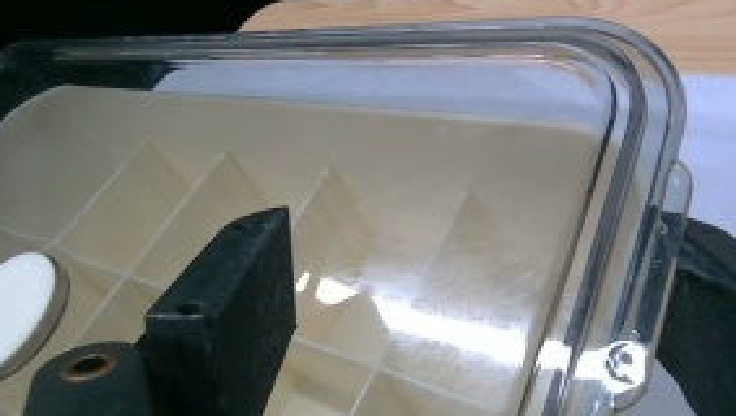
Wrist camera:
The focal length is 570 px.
<question>What distance separates the spot at (x=53, y=224) from the camera? I need it in centimetres. Reply in plain English.</question>
<answer>It's roughly 29.1 cm from the lens.</answer>
<question>camera to the spot at (x=573, y=167) distance pls
I need it in centimetres. Reply in plain English.</question>
<answer>The spot at (x=573, y=167) sits about 14.3 cm away.</answer>
<question>The spot at (x=651, y=266) — depth? I need it in centimetres. Reply in plain English.</question>
<answer>Maybe 8.4 cm.</answer>
<question>What's the distance from my viewpoint to the spot at (x=154, y=328)? I need it in centimetres. Reply in plain English.</question>
<answer>It's about 7.1 cm away.</answer>
<question>Determine whether the spot at (x=35, y=183) is positioned farther from the camera than the spot at (x=318, y=393).</question>
<answer>Yes</answer>
<question>Compute the depth of the spot at (x=110, y=14) in camera coordinates. I need it in centimetres. Reply in plain English.</question>
<answer>About 107.6 cm from the camera.</answer>
<question>I'd like to know the distance between the spot at (x=573, y=167) and the spot at (x=110, y=14). I need it in centimetres. Reply in plain English.</question>
<answer>Straight line: 112.2 cm.</answer>
